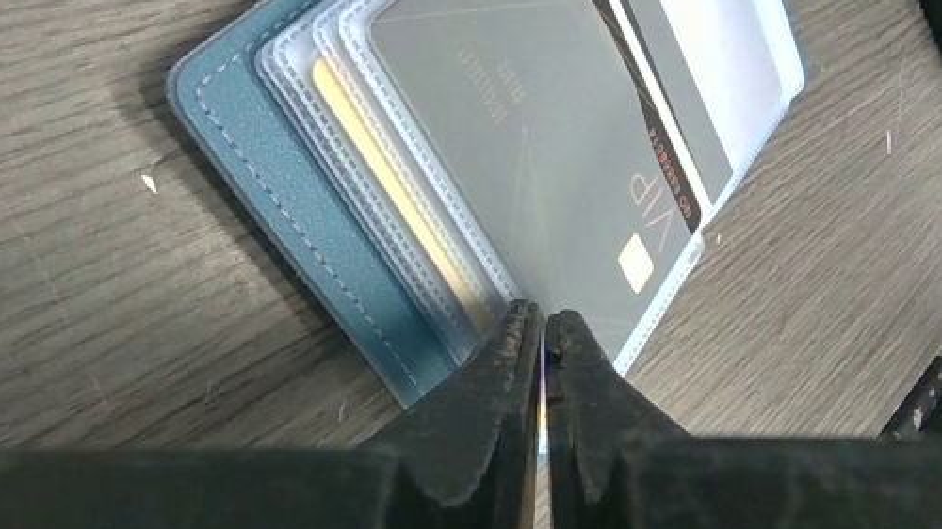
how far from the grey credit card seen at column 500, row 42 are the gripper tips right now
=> Measured from the fingertips, the grey credit card seen at column 500, row 42 is 5.1 centimeters away.
